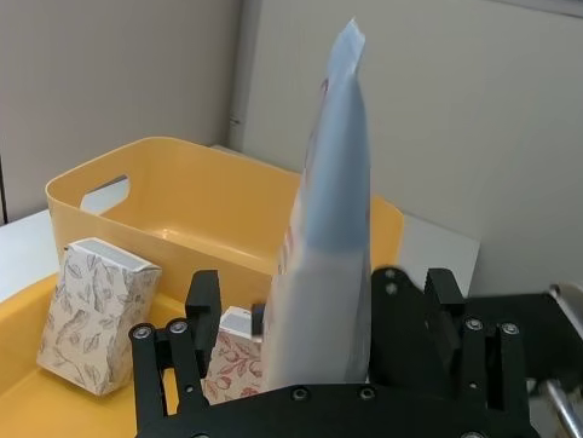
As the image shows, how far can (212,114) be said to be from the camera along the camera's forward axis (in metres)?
0.796

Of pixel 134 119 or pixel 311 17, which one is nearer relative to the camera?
pixel 134 119

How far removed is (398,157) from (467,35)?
0.190m

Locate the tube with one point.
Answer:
[325, 264]

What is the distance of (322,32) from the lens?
0.698 m

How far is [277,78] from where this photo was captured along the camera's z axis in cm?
75.6

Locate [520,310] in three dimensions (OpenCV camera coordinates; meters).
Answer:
(0.108, 0.043, 0.218)

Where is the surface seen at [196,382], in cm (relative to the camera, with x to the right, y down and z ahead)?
(-2.9, 5.0, 14.4)

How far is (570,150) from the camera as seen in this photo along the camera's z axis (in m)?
0.598

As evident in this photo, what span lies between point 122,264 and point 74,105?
0.945 ft

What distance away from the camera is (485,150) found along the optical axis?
0.650 meters

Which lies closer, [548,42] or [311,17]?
[548,42]

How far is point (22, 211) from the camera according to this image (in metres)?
0.527

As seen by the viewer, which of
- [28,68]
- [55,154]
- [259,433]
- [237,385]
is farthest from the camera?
[55,154]

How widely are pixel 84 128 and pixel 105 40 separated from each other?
102 mm

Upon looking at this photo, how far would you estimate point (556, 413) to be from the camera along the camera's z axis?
196 mm

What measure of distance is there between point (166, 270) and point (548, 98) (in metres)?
0.519

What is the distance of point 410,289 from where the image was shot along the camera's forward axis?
218mm
